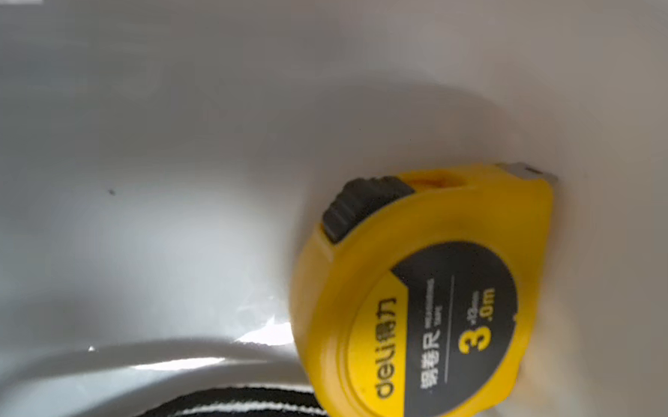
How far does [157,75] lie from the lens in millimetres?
102

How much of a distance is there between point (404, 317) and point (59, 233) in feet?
0.235

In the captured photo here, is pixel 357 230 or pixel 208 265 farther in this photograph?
pixel 208 265

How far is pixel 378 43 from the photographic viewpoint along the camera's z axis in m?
0.108

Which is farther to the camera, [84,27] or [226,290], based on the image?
[226,290]

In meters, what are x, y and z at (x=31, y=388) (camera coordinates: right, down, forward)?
(-0.067, 0.038, 0.119)

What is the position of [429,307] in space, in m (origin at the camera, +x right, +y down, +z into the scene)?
(0.019, 0.018, 0.096)

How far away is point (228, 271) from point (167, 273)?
0.042ft

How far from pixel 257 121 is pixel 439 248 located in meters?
0.046

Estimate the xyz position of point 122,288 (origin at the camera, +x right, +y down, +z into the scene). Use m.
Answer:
(-0.046, 0.017, 0.115)

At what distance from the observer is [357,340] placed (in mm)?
94

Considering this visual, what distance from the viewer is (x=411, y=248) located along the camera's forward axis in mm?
92

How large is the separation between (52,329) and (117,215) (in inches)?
1.13

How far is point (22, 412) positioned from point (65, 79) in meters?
0.072

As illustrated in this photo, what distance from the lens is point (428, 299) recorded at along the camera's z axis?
0.313 ft

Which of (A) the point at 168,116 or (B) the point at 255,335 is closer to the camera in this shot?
(A) the point at 168,116

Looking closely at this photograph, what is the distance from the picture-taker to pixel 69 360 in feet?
0.388

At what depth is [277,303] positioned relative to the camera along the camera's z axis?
12.4cm

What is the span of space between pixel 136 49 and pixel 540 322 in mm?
98

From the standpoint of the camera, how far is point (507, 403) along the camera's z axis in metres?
0.121

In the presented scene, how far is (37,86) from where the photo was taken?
9.9cm
